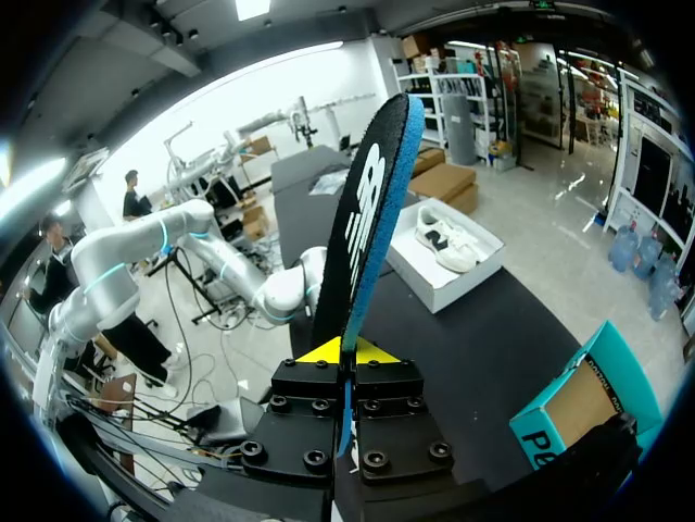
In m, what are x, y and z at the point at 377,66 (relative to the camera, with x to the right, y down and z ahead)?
(0.586, -3.972, 3.596)

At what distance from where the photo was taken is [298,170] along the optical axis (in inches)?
77.43

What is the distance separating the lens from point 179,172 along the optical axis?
1349 millimetres

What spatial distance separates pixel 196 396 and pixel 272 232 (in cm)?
199.8

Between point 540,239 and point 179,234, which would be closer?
point 179,234

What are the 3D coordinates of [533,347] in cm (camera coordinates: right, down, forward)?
(46.8, 23.1, 40.9)

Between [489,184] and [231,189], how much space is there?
4.274 m

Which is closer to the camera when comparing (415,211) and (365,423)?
(365,423)

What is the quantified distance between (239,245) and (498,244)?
235.1 centimetres

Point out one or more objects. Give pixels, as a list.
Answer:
- insole (364, 228)

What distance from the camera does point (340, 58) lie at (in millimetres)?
3422

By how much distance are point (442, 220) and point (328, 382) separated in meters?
0.763

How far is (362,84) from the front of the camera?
388.5 centimetres

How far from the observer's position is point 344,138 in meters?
2.469

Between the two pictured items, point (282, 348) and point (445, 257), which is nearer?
point (445, 257)

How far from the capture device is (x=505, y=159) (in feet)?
8.440

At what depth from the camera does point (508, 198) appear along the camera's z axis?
217.0cm

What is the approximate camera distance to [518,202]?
206.4 centimetres
